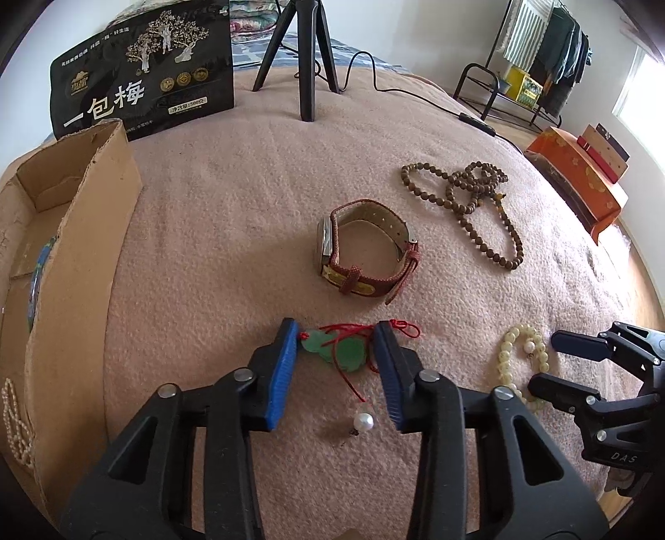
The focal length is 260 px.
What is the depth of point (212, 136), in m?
0.21
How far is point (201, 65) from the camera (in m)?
0.19
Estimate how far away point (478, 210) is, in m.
0.20
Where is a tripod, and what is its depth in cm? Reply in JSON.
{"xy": [306, 47], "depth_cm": 20.5}
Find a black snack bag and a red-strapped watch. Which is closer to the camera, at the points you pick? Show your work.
Black snack bag: at (156, 85), depth ≈ 17.6 cm
Red-strapped watch: at (349, 280), depth ≈ 12.2 cm
Depths: 12.2 < 17.6
Closer: red-strapped watch
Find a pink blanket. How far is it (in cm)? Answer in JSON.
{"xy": [215, 259], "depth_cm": 13.3}
